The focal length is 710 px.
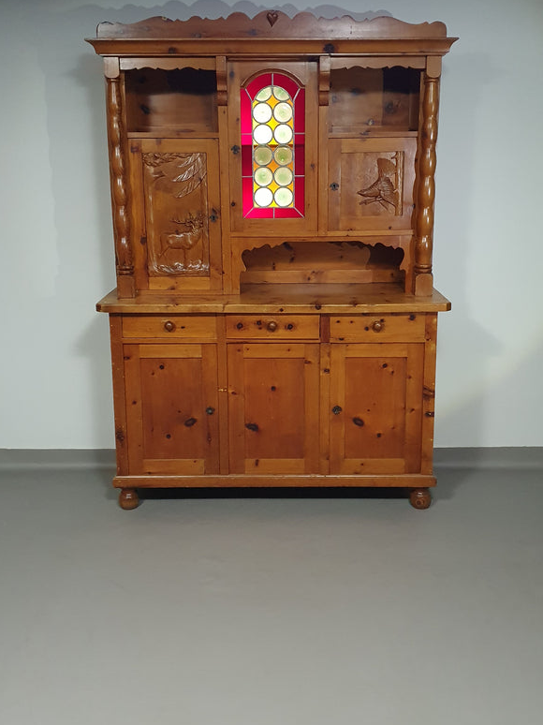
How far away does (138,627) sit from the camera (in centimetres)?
263

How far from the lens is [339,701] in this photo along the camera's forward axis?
2277 mm

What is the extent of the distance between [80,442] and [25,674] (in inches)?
66.3

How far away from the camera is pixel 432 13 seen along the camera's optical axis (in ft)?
11.3

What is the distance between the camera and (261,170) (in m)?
3.33

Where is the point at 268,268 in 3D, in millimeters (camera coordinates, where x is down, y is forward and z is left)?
(-488, 3666, 17)

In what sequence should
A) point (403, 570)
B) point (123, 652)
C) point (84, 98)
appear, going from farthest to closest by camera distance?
point (84, 98), point (403, 570), point (123, 652)

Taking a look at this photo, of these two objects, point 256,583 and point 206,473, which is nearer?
point 256,583

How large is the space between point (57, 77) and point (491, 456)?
3027mm

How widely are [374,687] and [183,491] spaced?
62.2 inches

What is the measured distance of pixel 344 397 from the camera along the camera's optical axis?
3342 mm

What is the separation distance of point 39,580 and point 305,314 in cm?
157

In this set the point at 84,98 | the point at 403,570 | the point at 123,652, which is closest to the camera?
the point at 123,652

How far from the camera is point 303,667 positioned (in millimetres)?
2418

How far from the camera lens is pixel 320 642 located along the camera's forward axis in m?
2.53

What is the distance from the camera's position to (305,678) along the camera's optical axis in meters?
2.37

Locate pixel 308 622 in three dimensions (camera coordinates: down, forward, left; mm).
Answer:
(937, 2637, -134)

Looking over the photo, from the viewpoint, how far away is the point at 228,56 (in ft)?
10.1

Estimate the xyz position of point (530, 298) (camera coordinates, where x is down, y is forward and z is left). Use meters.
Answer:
(-0.34, 3.77, -1.38)

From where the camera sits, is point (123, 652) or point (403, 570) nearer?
point (123, 652)

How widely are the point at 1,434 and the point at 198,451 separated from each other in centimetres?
127

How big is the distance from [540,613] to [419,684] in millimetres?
624
